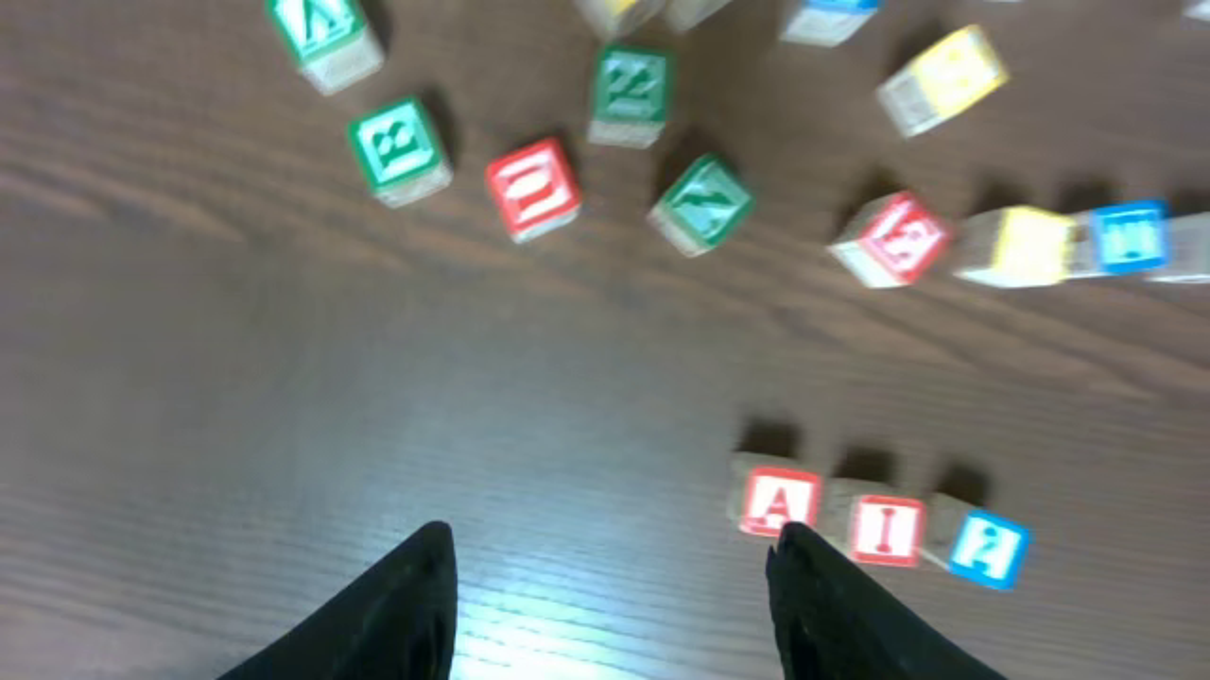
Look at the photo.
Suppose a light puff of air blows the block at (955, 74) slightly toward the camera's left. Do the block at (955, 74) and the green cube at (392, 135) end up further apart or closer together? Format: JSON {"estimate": "closer together"}
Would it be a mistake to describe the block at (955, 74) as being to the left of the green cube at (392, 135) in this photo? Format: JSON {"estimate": "yes"}
